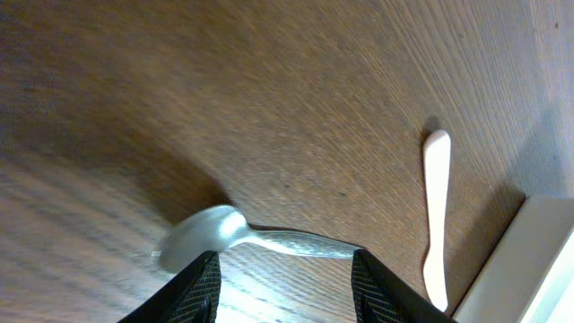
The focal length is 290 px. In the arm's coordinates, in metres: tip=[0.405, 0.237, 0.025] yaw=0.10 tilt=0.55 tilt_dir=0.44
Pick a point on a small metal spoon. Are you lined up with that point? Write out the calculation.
Small metal spoon: at (216, 229)
Spot straight below the gripper: (243, 219)
Gap right in the image: about -0.012 m
Gap up in the image: about -0.001 m
Image right, in the arm's axes = (cos(yaw), sin(yaw)) = (cos(0.10), sin(0.10)) = (0.995, 0.100)
Image up, in the arm's axes = (-sin(yaw), cos(yaw)) = (-0.100, 0.995)
Move = gap right * image right + gap up * image up = -0.012 * (0.995, 0.100) + (-0.001) * (-0.100, 0.995) = (-0.012, -0.002) m
New position = tip + move = (0.405, 0.237) + (-0.012, -0.002) = (0.393, 0.235) m
Distance to move = sqrt((-0.012)^2 + (-0.002)^2) = 0.012 m
Lined up (within 0.02 m)? 0.012 < 0.02, so yes
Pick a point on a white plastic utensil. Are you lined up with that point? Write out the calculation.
White plastic utensil: at (437, 144)
Spot straight below the gripper: (243, 219)
Gap right in the image: about 0.127 m
Gap up in the image: about 0.021 m
Image right, in the arm's axes = (cos(yaw), sin(yaw)) = (cos(0.10), sin(0.10)) = (0.995, 0.100)
Image up, in the arm's axes = (-sin(yaw), cos(yaw)) = (-0.100, 0.995)
Move = gap right * image right + gap up * image up = 0.127 * (0.995, 0.100) + 0.021 * (-0.100, 0.995) = (0.124, 0.034) m
New position = tip + move = (0.405, 0.237) + (0.124, 0.034) = (0.529, 0.271) m
Distance to move = sqrt(0.124^2 + 0.034^2) = 0.129 m
Lined up (within 0.02 m)? 0.129 >= 0.02, so no
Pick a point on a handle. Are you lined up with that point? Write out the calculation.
Handle: at (291, 242)
Spot straight below the gripper: (243, 219)
Gap right in the image: about 0.026 m
Gap up in the image: about -0.020 m
Image right, in the arm's axes = (cos(yaw), sin(yaw)) = (cos(0.10), sin(0.10)) = (0.995, 0.100)
Image up, in the arm's axes = (-sin(yaw), cos(yaw)) = (-0.100, 0.995)
Move = gap right * image right + gap up * image up = 0.026 * (0.995, 0.100) + (-0.020) * (-0.100, 0.995) = (0.028, -0.017) m
New position = tip + move = (0.405, 0.237) + (0.028, -0.017) = (0.433, 0.220) m
Distance to move = sqrt(0.028^2 + (-0.017)^2) = 0.033 m
Lined up (within 0.02 m)? 0.033 >= 0.02, so no
